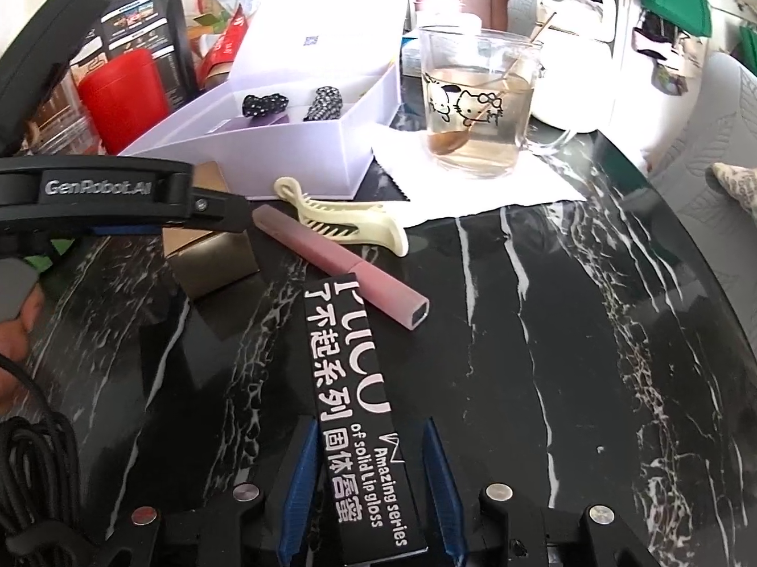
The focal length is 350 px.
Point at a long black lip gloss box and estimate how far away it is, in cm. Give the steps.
Pixel: (357, 417)
Edge pixels: (321, 429), (391, 411)
Size in the image = √((391 - 321)² + (429 - 411)²) = 72 px
Real size ≈ 2.4 cm
Distance from the camera = focal length × real size / size in the image = 350 × 2.4 / 72 = 11.7 cm
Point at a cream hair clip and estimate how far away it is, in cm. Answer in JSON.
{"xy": [346, 218], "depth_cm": 18.2}
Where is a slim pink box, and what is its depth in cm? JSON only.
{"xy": [346, 263], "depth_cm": 17.0}
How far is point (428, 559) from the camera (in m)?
0.10
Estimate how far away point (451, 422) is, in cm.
13.2
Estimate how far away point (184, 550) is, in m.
0.06
